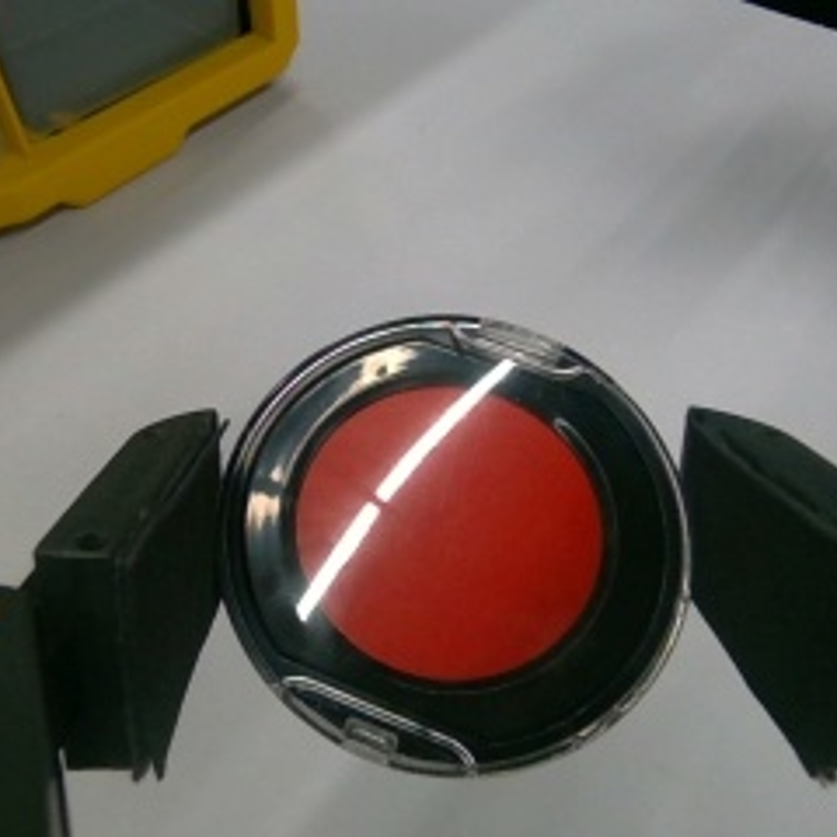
What's the round red-centred disc at [448, 507]'s width?
1. 0.059 m
2. 0.034 m
2.
How far from the camera would you say the round red-centred disc at [448, 507] is?
1. 0.083 m
2. 0.047 m
1.
